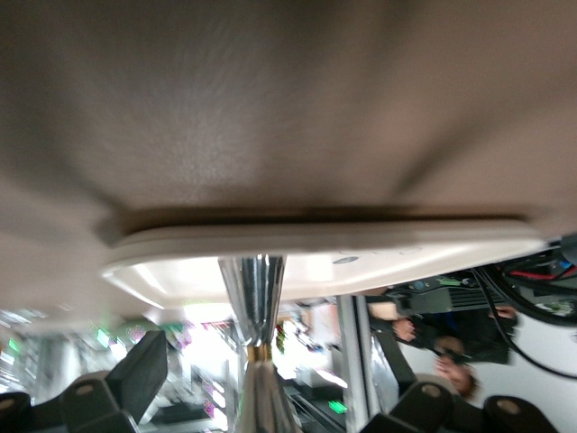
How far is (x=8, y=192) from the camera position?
9.5 cm

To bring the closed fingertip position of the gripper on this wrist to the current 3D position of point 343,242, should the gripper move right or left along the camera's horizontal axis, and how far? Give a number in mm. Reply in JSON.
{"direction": "right", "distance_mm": 32}

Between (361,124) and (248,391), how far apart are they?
0.418 ft

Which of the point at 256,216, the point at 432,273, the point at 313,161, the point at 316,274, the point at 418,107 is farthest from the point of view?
the point at 316,274

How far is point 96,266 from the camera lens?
20.4cm

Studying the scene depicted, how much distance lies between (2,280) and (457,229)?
271 mm

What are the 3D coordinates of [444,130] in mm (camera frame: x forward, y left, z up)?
(83, -37, 22)

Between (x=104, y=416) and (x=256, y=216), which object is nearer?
(x=104, y=416)

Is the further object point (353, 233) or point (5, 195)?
point (353, 233)

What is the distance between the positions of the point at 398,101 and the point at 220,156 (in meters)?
0.043

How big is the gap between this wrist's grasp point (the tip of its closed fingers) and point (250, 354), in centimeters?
0.9

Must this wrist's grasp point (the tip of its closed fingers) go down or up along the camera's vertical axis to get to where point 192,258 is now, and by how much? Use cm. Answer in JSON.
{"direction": "up", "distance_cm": 4.8}

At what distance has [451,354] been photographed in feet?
5.540

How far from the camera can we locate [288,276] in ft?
1.083

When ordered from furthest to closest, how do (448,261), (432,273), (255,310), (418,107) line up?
(432,273)
(448,261)
(255,310)
(418,107)

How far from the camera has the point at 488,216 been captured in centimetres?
17.0

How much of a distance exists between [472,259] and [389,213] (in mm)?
136

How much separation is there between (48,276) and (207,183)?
7.31 inches

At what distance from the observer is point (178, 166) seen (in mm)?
89

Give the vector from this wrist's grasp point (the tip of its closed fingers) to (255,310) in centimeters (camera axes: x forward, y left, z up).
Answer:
(-0.1, 0.6, 2.0)

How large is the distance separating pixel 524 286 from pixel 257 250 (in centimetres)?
34.3

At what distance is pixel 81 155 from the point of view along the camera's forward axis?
7.9 centimetres

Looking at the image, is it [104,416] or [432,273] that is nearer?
[104,416]

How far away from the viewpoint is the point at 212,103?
2.55 inches

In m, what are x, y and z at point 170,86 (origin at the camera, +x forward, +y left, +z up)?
(0.059, 0.021, 0.023)

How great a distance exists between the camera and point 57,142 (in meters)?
0.073

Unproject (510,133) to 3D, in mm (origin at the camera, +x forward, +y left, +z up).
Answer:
(87, -55, 22)
